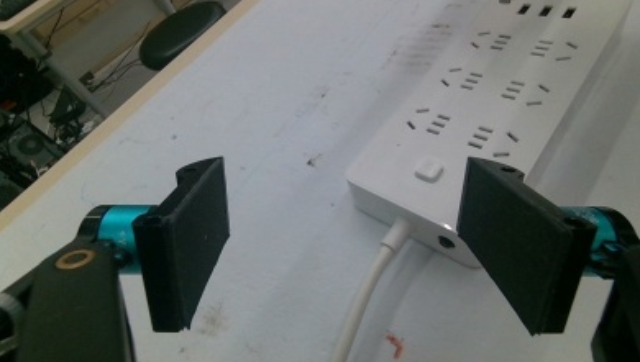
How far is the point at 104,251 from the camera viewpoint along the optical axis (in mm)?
68

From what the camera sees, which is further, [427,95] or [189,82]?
[189,82]

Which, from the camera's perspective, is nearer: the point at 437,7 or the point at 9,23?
the point at 437,7

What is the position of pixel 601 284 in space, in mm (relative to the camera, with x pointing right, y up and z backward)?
(130, -48, -167)

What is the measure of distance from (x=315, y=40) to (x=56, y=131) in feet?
6.164

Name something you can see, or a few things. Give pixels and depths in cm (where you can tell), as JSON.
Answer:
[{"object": "white cable", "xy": [361, 300]}, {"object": "strip", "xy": [489, 110], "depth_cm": 20.9}]

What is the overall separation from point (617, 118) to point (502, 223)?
0.190 meters

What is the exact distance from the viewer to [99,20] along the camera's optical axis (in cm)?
160.2

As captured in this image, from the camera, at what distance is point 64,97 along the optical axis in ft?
5.892

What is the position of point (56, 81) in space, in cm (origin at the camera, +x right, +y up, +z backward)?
(-164.3, 62.4, -216.0)

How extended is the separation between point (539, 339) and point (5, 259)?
1.311ft

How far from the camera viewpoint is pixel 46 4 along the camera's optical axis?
107.0 cm

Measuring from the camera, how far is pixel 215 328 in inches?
8.21

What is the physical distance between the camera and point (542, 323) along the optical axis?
0.076 metres

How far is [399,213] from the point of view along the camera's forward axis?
0.194 meters

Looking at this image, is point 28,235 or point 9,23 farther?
point 9,23

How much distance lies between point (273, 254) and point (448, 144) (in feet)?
0.412

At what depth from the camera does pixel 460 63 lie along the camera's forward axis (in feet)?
0.789
